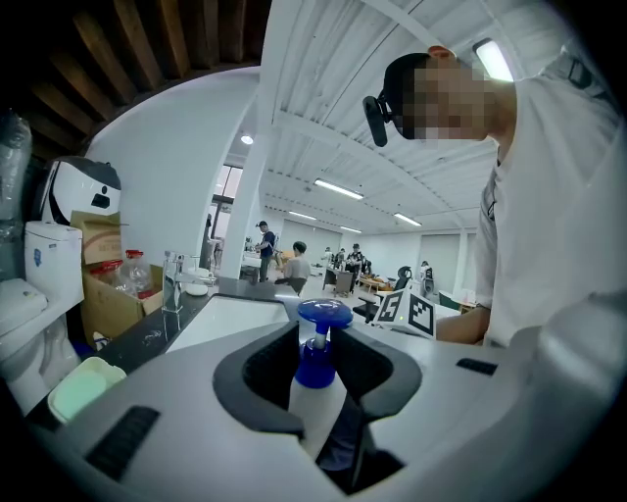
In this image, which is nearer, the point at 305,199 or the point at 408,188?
the point at 408,188

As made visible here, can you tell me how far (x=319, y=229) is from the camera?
15.802ft

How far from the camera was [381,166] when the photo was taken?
7.091 feet

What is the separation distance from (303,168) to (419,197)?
287.8 cm

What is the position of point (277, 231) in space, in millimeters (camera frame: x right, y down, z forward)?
(-1077, -558, 4387)

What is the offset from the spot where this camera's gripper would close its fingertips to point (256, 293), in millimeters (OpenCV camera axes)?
(-282, 155, 560)

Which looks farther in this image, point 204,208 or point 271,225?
point 271,225

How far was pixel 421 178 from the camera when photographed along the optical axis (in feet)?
7.783

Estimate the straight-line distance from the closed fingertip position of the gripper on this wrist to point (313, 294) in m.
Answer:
3.754

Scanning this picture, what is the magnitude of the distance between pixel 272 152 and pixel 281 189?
4.797 ft

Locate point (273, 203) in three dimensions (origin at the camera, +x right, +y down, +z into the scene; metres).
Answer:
(-1.166, -1.386, 4.181)

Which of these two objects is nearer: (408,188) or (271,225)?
(408,188)

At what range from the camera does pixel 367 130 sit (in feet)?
5.580

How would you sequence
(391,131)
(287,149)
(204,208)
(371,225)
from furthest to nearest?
(371,225) > (287,149) > (391,131) > (204,208)

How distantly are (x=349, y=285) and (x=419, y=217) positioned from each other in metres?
2.948

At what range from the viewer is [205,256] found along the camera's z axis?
5.353ft

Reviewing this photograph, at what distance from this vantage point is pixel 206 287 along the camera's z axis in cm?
49.7

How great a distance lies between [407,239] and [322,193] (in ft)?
10.670

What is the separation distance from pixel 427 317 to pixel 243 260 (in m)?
2.623

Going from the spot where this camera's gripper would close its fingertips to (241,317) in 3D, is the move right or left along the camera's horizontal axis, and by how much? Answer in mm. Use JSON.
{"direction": "left", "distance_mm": 245}

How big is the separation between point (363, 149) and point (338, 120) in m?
0.629

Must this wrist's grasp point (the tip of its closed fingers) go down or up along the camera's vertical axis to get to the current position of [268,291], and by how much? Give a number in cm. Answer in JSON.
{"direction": "down", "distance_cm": 16.5}

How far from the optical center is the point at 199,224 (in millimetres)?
902

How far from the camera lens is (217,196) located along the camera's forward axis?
4.649m

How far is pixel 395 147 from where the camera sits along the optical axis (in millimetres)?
1856

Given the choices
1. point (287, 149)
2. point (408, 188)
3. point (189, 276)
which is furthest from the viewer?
point (408, 188)

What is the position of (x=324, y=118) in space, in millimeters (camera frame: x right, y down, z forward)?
(157, -1812, 1625)
